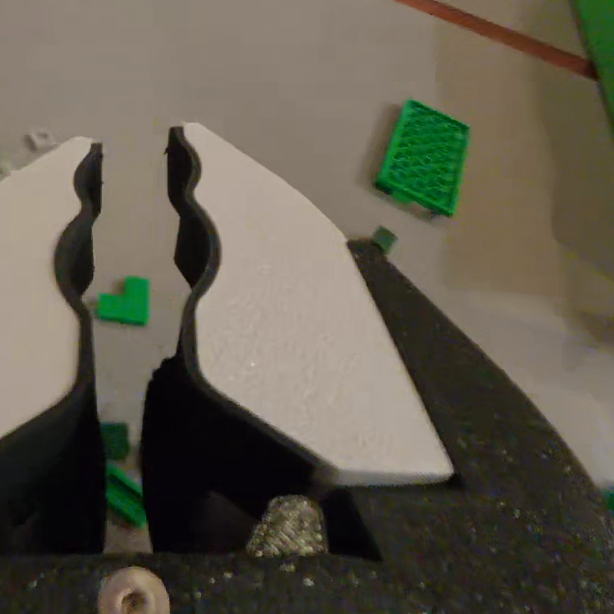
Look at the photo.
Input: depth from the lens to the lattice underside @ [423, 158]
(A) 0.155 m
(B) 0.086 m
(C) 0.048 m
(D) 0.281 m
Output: (D) 0.281 m
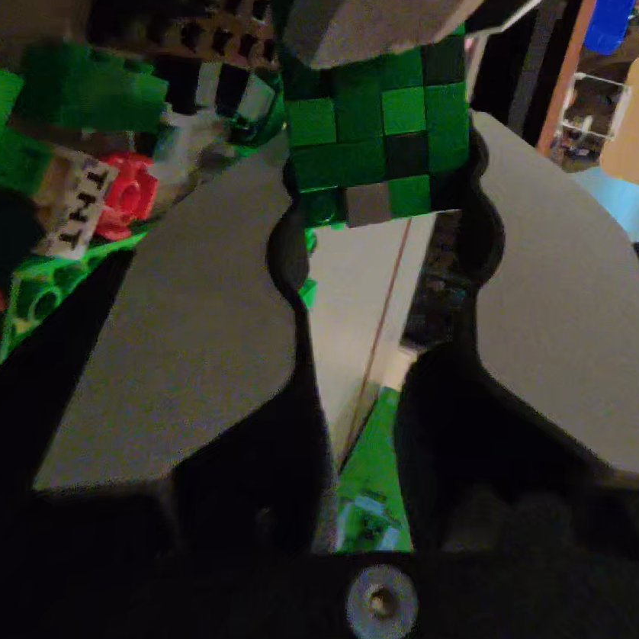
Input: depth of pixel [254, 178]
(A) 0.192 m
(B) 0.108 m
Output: (B) 0.108 m
